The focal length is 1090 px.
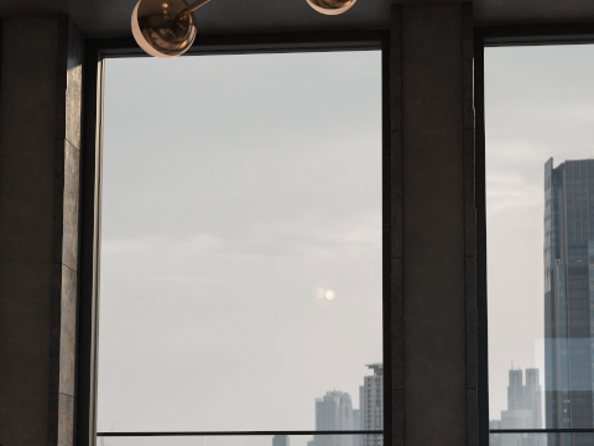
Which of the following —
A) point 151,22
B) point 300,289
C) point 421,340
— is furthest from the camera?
point 300,289

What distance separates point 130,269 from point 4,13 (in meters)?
1.33

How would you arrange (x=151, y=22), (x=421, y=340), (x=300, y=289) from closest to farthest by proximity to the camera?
(x=151, y=22), (x=421, y=340), (x=300, y=289)

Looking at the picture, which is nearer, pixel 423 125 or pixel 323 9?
pixel 323 9

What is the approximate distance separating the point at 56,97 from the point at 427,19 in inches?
70.5

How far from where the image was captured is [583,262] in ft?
16.9

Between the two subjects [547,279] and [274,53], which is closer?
[547,279]

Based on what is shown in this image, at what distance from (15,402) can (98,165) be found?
1259mm

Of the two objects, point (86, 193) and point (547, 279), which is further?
point (86, 193)

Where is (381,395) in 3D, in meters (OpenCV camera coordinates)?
(0.40, 0.82, 5.14)

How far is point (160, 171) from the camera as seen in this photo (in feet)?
18.3

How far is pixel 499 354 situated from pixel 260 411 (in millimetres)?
1174

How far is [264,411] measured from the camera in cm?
519

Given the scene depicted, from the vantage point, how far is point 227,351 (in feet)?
17.4

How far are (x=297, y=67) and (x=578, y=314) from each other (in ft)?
6.04

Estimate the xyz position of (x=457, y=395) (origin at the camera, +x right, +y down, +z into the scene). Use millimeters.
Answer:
(717, 768, 4825)

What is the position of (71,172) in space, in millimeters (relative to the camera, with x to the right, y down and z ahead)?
(-1068, -225, 5403)

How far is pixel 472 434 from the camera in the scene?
4739 millimetres

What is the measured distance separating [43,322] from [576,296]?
2.50 meters

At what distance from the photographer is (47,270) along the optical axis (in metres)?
5.24

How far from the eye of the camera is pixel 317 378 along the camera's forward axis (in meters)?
5.20

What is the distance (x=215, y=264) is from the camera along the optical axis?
5412 millimetres

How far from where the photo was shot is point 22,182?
17.6ft
